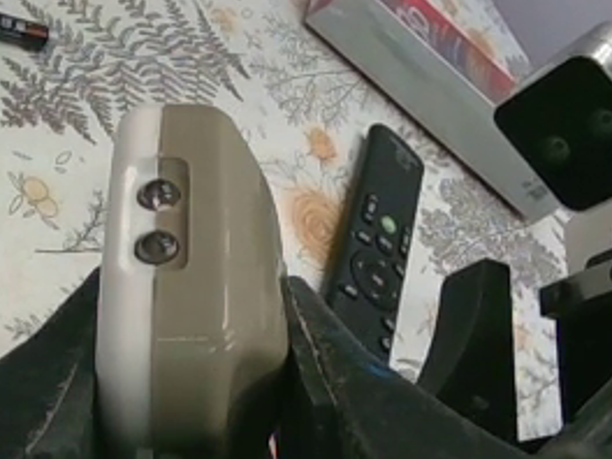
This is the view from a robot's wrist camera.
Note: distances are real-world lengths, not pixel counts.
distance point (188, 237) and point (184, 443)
Best guess: 2.2cm.

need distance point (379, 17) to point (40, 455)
roughly 44.9cm

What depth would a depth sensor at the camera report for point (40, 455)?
Maybe 7.6cm.

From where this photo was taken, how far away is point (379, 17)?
About 49.9cm from the camera.

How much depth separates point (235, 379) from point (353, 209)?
Point (353, 209) sits 33.5cm further back.

